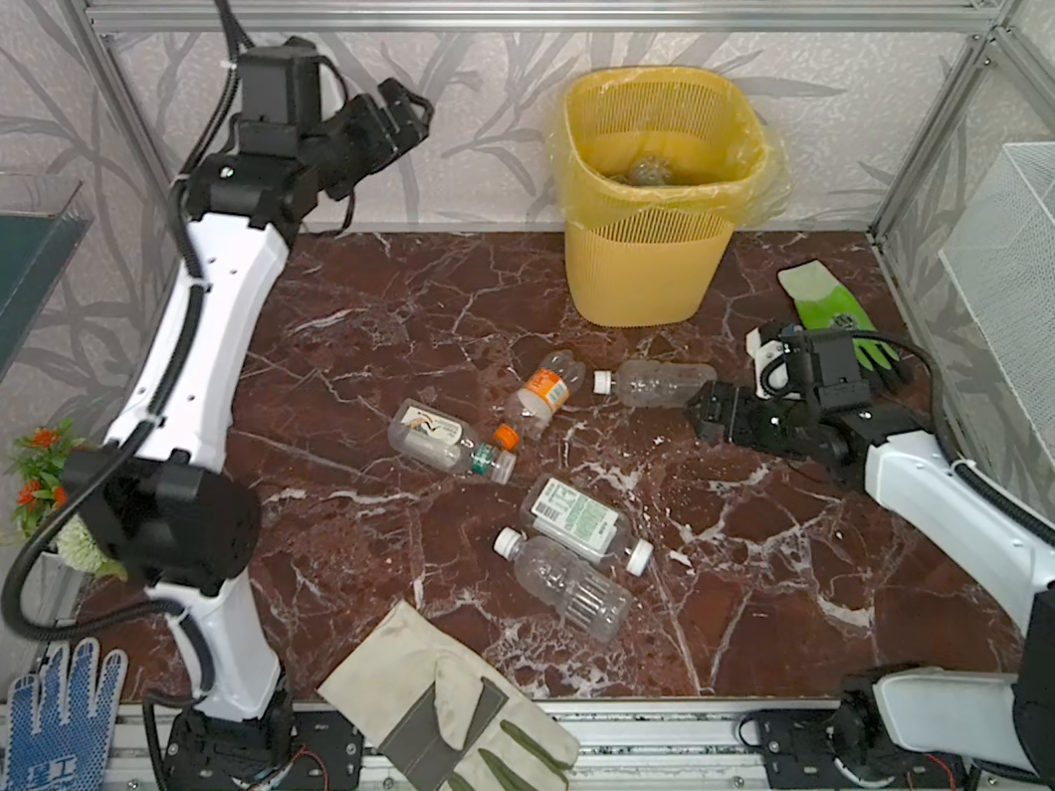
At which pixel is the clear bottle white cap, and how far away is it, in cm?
(651, 171), 107.2 cm
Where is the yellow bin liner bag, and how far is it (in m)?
(677, 134), 1.098 m
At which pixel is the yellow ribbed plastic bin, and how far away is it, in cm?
(659, 163), 108.0 cm
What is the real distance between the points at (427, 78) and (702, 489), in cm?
68.9
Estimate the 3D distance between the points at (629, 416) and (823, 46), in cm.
59.0
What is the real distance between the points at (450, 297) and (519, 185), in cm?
22.9
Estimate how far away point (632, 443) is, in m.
0.989
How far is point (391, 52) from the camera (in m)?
1.036
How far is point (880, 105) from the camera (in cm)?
111.3
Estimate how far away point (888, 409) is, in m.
0.650
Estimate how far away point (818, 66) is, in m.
1.065
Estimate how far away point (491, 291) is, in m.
1.164
